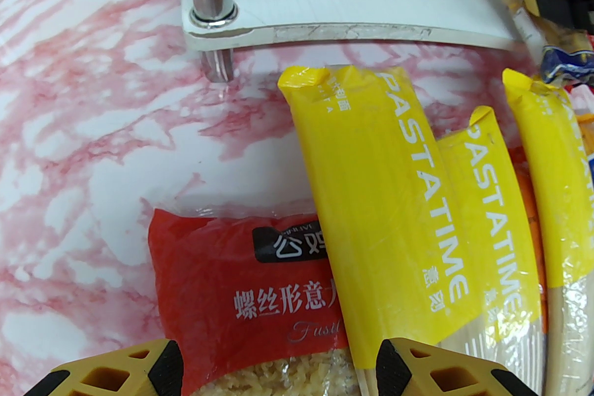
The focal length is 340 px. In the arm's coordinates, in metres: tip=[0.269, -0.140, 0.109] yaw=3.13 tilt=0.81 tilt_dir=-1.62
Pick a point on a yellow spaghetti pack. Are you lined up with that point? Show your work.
Yellow spaghetti pack: pixel (542, 109)
Where the gripper would land if lowered vertically: (256, 332)
Error right in the picture ≈ 0.195 m
Error up in the picture ≈ 0.121 m
Picture right, in the arm's axes = (cos(yaw), sin(yaw)) = (cos(3.13), sin(3.13)) = (-1.000, 0.012)
Picture up, in the arm's axes = (-sin(yaw), cos(yaw)) = (-0.012, -1.000)
Move = error right · picture right + error up · picture up = 0.195 · (-1.000, 0.012) + 0.121 · (-0.012, -1.000) = (-0.196, -0.119) m
Goal = tip + move = (0.269, -0.140) + (-0.196, -0.119) = (0.073, -0.259) m
Length of the move = √((-0.196)² + (-0.119)²) = 0.229 m
Lined up (within 0.02 m)? 0.229 ≥ 0.02, so no
